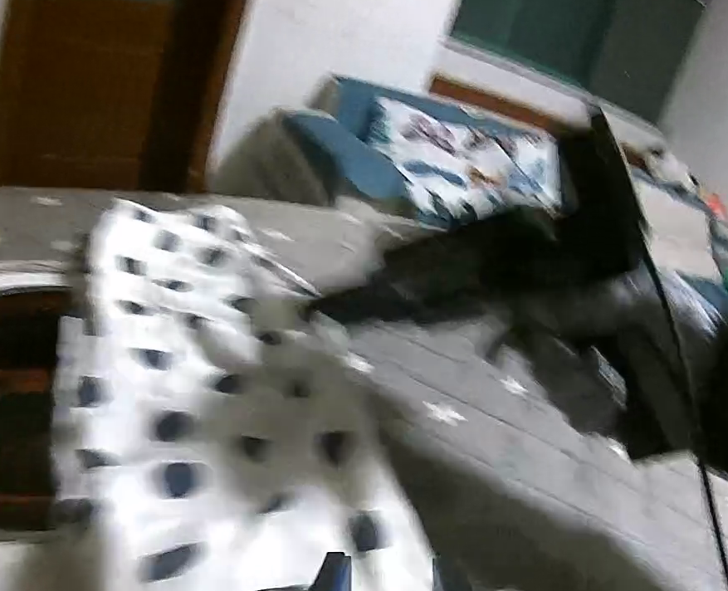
Give an estimate of the distance between the table at <554, 466> and the brown door at <123, 2>.
220 cm.

Is it the brown door at <123, 2> or the table at <554, 466> that's farther from the camera?
The brown door.

Say the depth of point <344, 366>.
41 cm.

Between point <158, 9> and point <388, 70>, how much farther out is the latter?
30 cm.

Say the depth of point <627, 129>.
315 cm.

